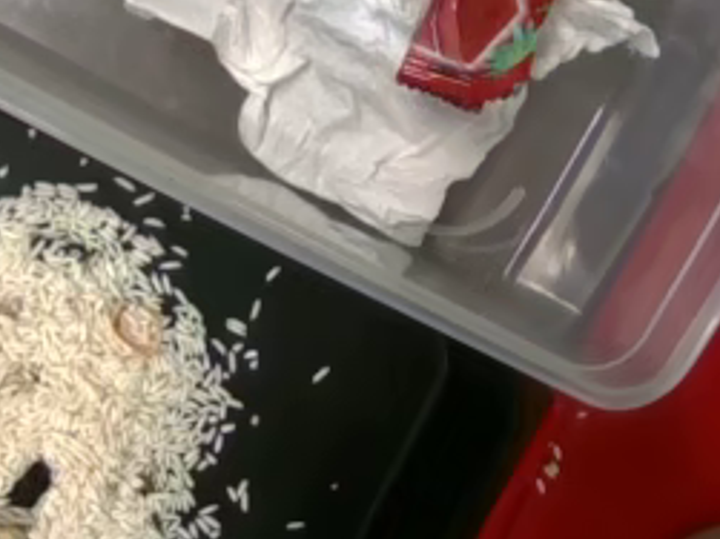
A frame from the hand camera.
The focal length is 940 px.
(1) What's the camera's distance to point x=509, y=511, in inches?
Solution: 12.6
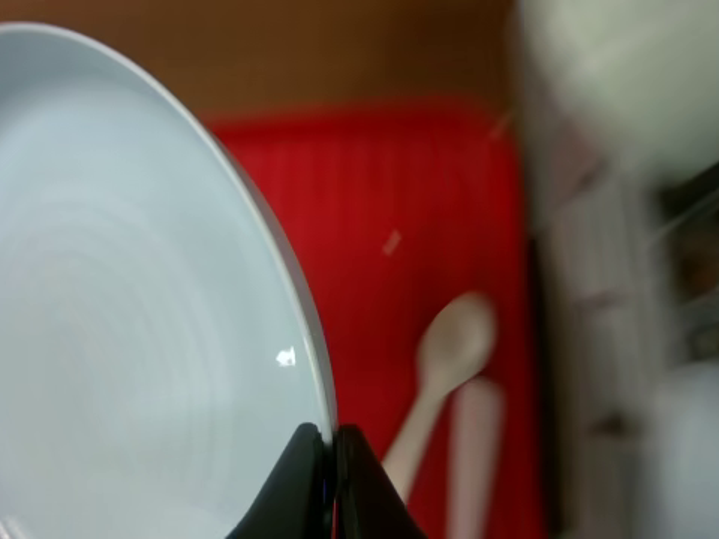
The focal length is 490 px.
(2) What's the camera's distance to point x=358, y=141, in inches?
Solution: 12.7
